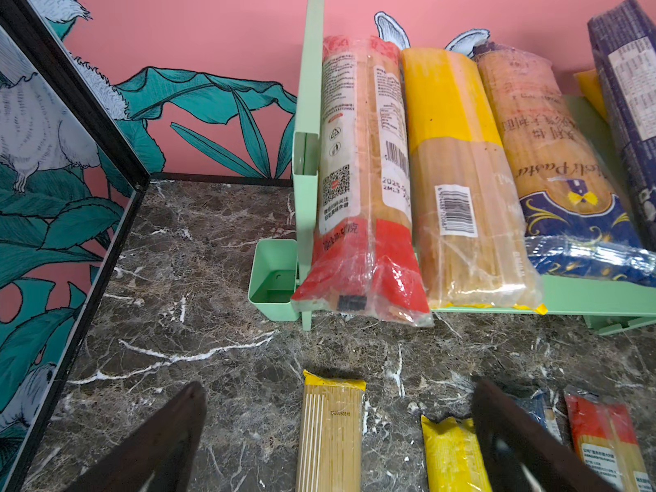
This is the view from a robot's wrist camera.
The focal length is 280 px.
Question: What's the planar correction from the current tool axis to the yellow-half packet located at (329, 449)? Answer in m. Answer in a sentence.
Answer: Pointing the fingers straight at the yellow-half packet located at (329, 449) calls for a shift of 0.006 m left and 0.294 m down.

Question: What's the left-right separation from the fingertips to the red-ended packet located at (365, 277)? Answer in m. Answer in a sentence.
Answer: The off-center distance of the red-ended packet located at (365, 277) from the gripper centerline is 0.017 m right.

Question: Tell me whether the jaws would still fall short of the red-ended packet located at (365, 277) once pushed 0.11 m along their axis. True or false?
Answer: false

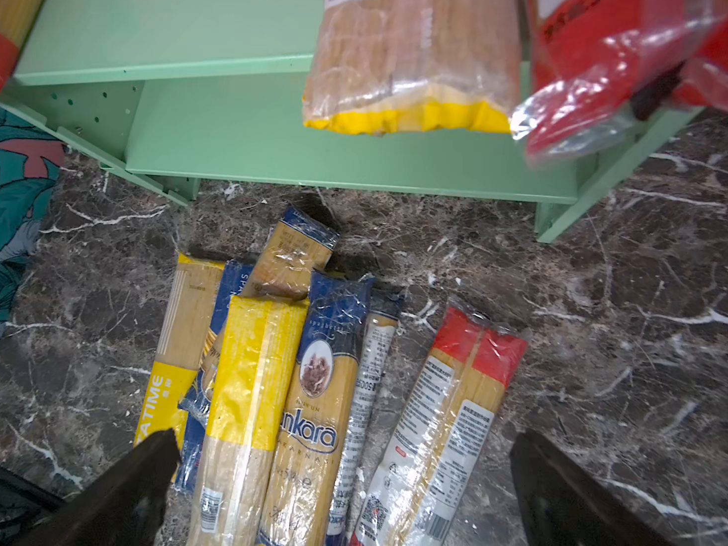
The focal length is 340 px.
Question: What's the planar correction from the current tool axis to the red-ended packet located at (417, 487)? Answer in m. Answer in a sentence.
Answer: Pointing the fingers straight at the red-ended packet located at (417, 487) calls for a shift of 0.077 m right and 0.251 m down.

Question: Tell me whether the jaws would still fall short of the red-ended packet located at (417, 487) once pushed 0.28 m along their axis. True or false?
Answer: false

